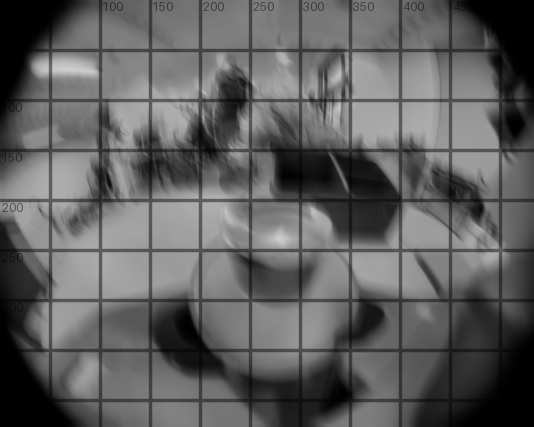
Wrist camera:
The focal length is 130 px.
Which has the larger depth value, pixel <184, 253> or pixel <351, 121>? pixel <351, 121>
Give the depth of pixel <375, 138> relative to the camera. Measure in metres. 1.74 meters
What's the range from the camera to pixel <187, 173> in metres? 2.07 meters
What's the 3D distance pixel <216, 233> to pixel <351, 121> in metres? 3.83 meters
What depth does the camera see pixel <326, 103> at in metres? 3.76 meters
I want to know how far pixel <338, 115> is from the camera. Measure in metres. 3.10 meters
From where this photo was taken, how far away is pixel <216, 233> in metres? 0.17 meters
